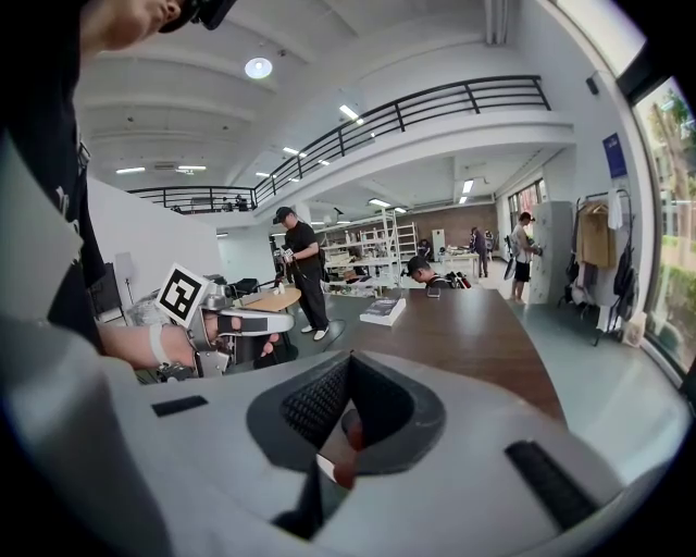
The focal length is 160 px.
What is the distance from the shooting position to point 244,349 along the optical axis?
0.707 ft

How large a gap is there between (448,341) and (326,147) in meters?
4.230

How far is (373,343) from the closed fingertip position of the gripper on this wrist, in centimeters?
63.1

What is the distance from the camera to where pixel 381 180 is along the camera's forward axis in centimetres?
367.2

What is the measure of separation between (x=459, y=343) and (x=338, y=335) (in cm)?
182.0

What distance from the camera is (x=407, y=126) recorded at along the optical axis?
217.9cm

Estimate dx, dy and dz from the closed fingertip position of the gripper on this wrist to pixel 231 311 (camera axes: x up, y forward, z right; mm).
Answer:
(3, 79, -150)

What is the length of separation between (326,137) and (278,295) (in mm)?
3369

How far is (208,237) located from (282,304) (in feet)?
9.654

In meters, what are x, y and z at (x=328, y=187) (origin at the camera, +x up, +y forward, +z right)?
(1.755, 3.101, -0.440)

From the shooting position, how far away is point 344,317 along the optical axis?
9.155 ft

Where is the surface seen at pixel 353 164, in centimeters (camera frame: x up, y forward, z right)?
(199.6, 268.2, 6.2)

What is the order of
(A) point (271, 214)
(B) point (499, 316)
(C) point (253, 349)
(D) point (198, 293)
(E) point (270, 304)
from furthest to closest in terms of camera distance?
(A) point (271, 214) > (E) point (270, 304) > (B) point (499, 316) > (C) point (253, 349) > (D) point (198, 293)

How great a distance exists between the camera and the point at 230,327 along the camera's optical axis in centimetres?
18.0

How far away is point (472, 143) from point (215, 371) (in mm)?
3082

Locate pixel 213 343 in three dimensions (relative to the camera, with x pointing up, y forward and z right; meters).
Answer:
(-0.093, 0.173, -0.184)

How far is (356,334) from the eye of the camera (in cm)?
76.7

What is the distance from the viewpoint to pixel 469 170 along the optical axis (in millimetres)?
2954

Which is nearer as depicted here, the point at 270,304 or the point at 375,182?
the point at 270,304

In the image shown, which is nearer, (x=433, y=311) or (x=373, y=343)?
(x=373, y=343)

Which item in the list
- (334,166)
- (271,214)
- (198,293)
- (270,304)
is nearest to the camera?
(198,293)

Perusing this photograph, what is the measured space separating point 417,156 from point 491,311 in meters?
2.453

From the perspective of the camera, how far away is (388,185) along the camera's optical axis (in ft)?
13.269

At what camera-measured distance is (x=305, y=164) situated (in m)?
3.547

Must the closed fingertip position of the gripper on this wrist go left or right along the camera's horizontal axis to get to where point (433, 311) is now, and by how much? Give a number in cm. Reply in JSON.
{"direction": "right", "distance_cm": 47.3}

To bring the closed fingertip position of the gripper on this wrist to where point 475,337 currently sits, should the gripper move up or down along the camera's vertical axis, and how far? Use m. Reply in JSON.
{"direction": "down", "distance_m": 0.212}

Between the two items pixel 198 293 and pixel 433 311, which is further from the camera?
pixel 433 311
